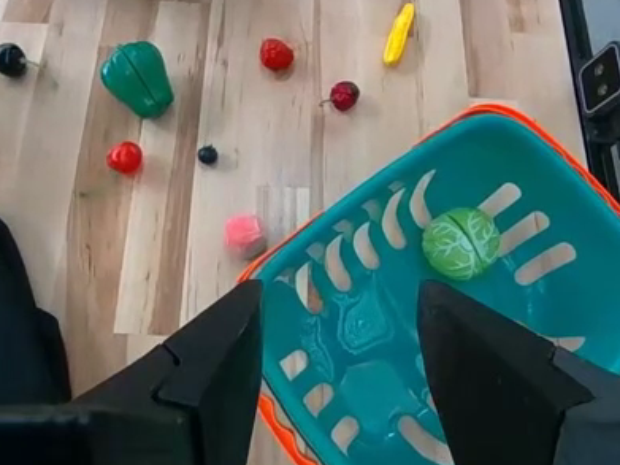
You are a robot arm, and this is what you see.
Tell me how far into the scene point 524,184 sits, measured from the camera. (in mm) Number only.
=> 346
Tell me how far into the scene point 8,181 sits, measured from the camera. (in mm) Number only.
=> 375
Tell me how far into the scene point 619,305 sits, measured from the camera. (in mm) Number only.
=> 316
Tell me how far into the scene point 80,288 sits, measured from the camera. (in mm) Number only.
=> 357
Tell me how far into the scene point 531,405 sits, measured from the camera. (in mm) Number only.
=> 66
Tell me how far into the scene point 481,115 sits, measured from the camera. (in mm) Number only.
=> 313
